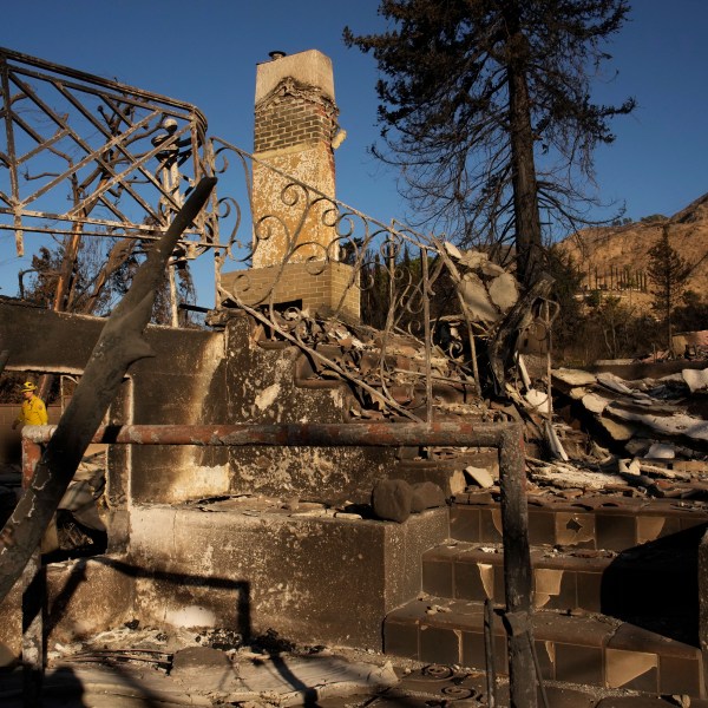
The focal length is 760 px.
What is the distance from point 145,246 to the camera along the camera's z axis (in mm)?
6305

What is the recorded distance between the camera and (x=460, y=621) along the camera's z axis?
450cm

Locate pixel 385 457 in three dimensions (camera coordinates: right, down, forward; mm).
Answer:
(235, 775, 5691)

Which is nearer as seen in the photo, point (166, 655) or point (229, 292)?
point (166, 655)

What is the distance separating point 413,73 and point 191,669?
1171 cm

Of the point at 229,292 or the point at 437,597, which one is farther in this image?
the point at 229,292

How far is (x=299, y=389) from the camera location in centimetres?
617

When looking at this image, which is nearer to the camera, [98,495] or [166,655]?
[166,655]

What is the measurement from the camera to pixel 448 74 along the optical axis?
13.3m

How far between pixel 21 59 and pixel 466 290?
5028 millimetres

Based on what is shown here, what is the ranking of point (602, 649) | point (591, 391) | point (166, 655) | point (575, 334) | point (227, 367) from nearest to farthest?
point (602, 649) → point (166, 655) → point (227, 367) → point (591, 391) → point (575, 334)

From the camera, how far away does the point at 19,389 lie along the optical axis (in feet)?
44.7

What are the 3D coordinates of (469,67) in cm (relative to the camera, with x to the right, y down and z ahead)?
(205, -510, 1352)

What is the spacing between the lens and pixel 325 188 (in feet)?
27.3

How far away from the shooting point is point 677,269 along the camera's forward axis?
2806cm

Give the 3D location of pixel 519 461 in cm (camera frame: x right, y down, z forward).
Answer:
(51, 33, 233)

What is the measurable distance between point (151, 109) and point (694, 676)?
19.0ft

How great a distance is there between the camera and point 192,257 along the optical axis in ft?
21.3

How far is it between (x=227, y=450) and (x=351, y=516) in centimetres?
173

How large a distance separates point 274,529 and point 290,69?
5.58 metres

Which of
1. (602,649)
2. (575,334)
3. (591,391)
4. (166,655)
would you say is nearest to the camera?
(602,649)

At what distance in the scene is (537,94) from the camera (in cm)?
1328

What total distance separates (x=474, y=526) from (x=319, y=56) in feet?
18.7
